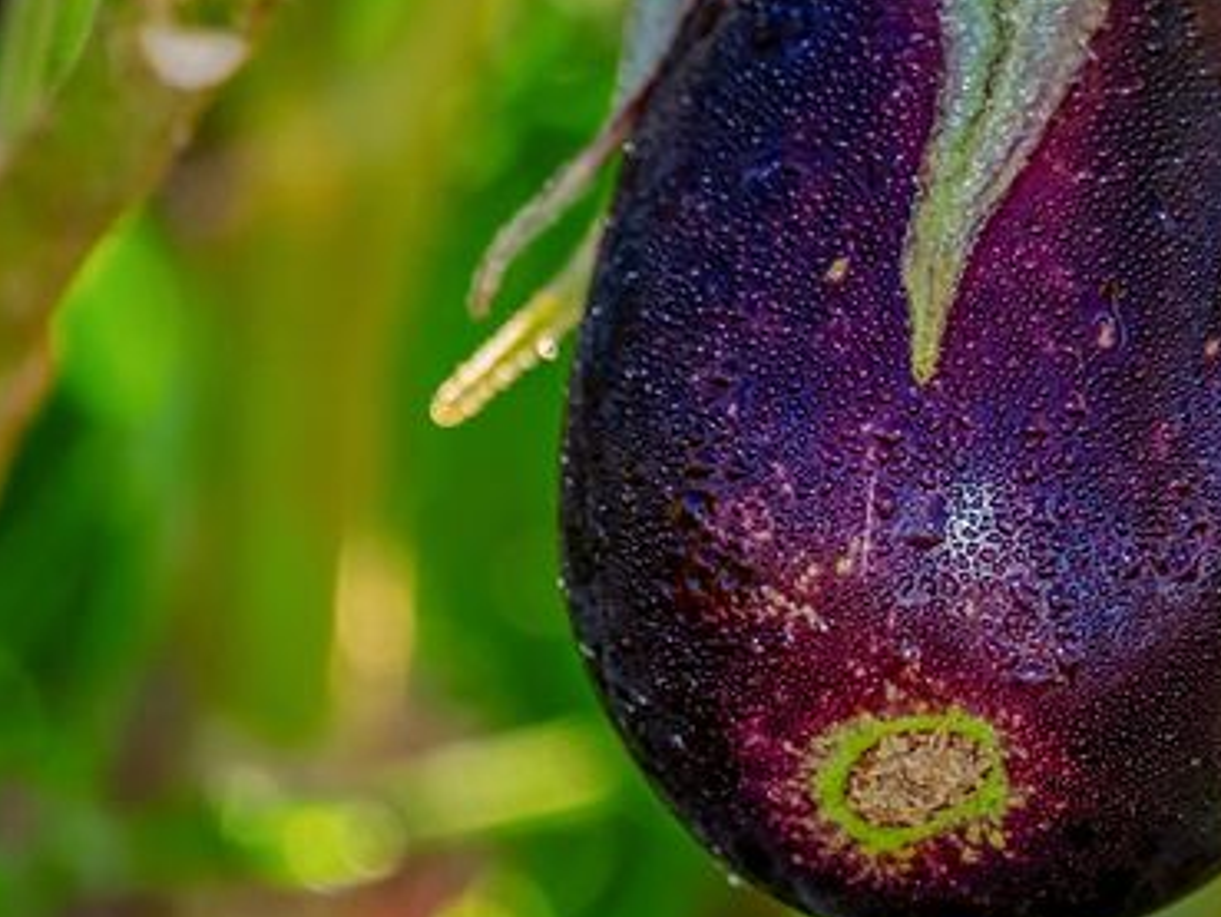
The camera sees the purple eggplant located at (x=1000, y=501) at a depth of 0.493 metres.
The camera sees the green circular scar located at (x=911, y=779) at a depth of 0.499 metres.
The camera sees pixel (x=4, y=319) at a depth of 0.537 metres.
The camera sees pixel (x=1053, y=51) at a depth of 0.492 metres.
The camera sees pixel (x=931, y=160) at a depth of 0.488 metres.
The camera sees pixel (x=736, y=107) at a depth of 0.499 metres.
